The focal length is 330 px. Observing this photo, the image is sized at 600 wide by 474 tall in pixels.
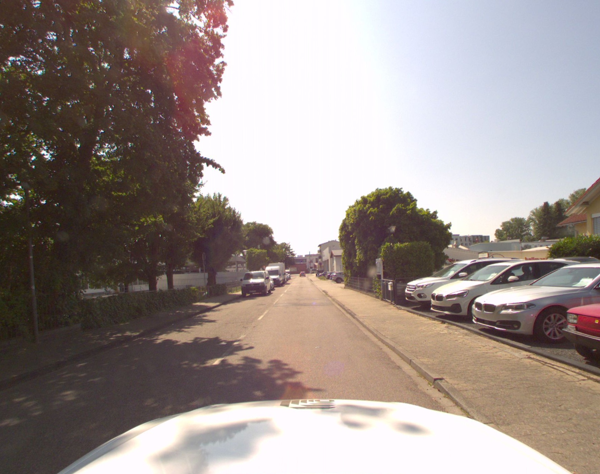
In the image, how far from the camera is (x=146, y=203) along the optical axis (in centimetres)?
1069

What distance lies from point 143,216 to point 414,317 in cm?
987

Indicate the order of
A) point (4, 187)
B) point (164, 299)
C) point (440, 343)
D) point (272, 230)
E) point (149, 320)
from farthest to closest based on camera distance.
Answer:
1. point (272, 230)
2. point (164, 299)
3. point (149, 320)
4. point (4, 187)
5. point (440, 343)

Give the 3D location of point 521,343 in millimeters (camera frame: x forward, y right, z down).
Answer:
(5717, 3947, 1873)

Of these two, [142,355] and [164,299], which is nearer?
[142,355]

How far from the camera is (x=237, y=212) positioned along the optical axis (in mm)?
28629

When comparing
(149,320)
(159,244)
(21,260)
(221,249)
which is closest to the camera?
(21,260)

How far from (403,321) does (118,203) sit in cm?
943

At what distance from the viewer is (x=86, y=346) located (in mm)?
7923

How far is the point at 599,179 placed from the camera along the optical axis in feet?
68.4

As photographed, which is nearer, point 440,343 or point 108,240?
point 440,343

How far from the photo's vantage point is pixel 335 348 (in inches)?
266

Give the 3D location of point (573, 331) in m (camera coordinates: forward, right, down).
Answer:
(4.66, 3.96, 1.36)

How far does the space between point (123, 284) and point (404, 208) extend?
50.1ft

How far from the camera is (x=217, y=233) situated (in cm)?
2555

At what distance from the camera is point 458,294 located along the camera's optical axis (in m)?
8.69

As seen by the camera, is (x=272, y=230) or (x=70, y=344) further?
(x=272, y=230)

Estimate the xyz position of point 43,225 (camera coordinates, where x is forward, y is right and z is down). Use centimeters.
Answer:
(964, -733, -28)

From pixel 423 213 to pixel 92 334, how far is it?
16.1 metres

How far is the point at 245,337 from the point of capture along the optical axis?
8267 mm

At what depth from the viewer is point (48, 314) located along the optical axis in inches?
388

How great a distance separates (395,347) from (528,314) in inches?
97.7

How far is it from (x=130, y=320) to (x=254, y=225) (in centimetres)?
5200
